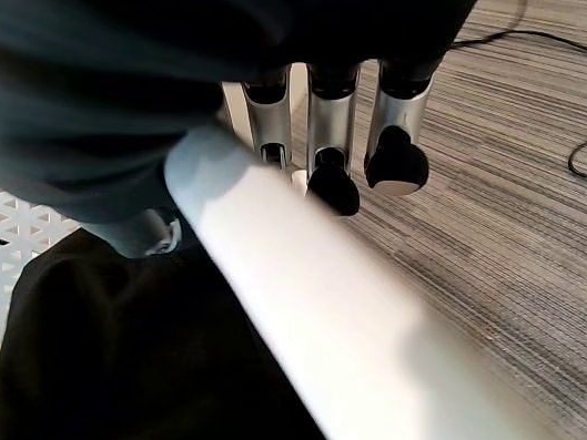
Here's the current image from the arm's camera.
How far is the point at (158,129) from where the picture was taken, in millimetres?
62
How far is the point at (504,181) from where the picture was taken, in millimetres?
607
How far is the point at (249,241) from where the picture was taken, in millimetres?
73
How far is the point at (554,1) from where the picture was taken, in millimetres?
700
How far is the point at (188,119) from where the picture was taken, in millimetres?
64
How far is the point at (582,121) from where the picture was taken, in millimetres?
587
